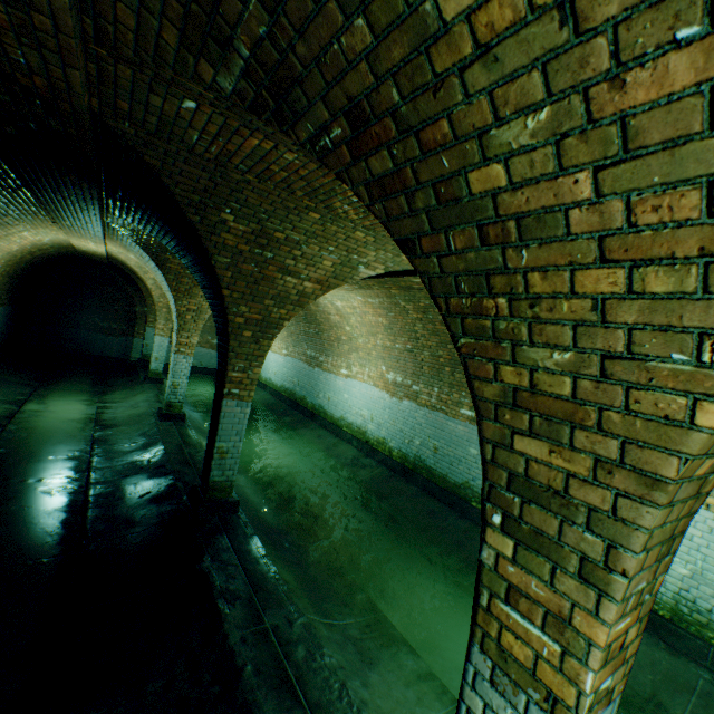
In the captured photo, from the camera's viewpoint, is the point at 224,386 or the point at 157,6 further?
the point at 224,386

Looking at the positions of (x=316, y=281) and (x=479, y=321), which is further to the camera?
(x=316, y=281)

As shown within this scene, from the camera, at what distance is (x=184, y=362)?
31.5ft

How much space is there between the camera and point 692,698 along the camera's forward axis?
408 cm

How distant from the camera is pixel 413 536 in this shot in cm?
678

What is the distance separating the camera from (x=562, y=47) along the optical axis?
2.81 ft

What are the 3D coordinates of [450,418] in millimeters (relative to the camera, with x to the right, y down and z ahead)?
(2108, 1401, 8078)

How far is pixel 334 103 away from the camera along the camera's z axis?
1443 millimetres

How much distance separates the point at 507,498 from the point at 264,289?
4257mm

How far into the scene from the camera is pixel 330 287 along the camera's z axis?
532cm

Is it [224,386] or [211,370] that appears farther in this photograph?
[211,370]

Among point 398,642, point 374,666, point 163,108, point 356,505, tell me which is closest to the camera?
point 163,108

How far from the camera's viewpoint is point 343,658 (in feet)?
11.8

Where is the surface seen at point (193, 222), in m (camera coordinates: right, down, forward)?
(-1.81, -1.49, 3.96)

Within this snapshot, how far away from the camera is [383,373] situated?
10141 millimetres

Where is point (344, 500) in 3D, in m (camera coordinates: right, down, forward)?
(-0.29, 3.22, 8.01)

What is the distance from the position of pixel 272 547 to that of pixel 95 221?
6.38 meters

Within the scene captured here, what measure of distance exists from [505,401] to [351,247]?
3.59 m

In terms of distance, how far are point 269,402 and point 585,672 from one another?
14783 mm

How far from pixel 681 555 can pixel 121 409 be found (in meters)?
12.8

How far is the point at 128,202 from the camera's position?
15.8ft

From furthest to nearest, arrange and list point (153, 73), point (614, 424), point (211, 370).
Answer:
point (211, 370)
point (153, 73)
point (614, 424)

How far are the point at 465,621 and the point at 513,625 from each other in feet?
14.6
